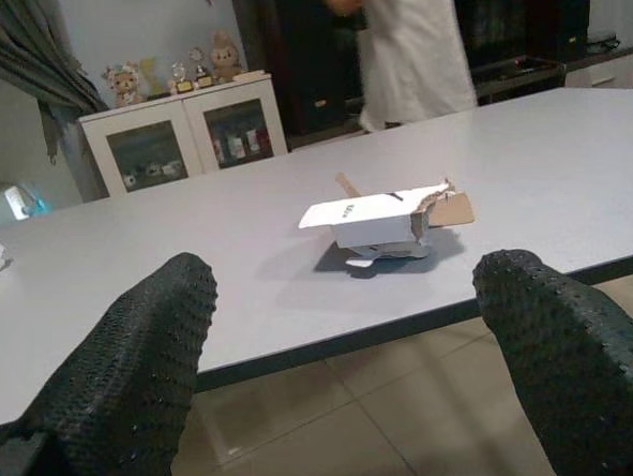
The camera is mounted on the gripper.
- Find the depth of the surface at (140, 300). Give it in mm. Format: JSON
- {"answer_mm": 74}
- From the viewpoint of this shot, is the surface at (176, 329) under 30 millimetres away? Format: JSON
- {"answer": false}
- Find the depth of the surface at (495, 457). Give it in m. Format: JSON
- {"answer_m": 0.894}
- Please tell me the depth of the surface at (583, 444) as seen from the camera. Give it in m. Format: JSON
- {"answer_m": 0.068}
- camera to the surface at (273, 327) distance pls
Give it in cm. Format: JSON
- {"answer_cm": 31.9}
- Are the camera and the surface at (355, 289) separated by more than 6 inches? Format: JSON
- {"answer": true}
